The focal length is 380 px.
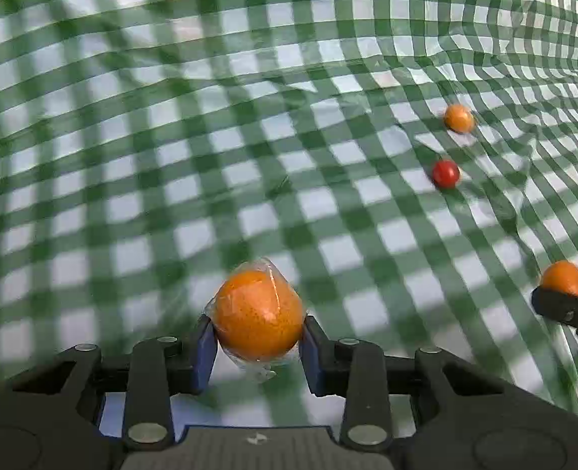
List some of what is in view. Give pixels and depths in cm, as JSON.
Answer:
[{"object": "small red fruit", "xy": [446, 173], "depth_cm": 36.8}, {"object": "green checked cloth", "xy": [119, 149], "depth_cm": 37.4}, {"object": "small orange fruit", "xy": [459, 118], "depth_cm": 42.3}]

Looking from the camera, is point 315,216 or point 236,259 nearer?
point 236,259

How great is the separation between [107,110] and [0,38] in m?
0.172

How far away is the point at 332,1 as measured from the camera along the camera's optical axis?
0.420m

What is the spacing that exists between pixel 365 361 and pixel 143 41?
1.379 ft

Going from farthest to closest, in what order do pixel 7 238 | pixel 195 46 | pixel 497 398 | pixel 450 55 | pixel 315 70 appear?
pixel 450 55, pixel 315 70, pixel 195 46, pixel 7 238, pixel 497 398

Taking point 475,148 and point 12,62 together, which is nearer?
point 12,62

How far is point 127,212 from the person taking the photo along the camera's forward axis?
33.2cm

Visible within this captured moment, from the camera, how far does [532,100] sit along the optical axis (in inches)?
19.74

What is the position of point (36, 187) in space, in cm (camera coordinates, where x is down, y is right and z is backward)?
(-5.2, -27.4, -33.8)

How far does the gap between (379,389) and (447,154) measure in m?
0.391

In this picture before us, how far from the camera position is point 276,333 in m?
0.126

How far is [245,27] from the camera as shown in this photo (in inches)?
16.05

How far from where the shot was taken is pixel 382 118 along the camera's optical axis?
42.3cm

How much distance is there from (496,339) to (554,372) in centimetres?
7.5

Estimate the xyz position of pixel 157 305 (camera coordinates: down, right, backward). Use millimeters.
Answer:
(57, -105, -284)

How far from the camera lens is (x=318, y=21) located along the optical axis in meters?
0.433

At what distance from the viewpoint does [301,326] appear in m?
0.132
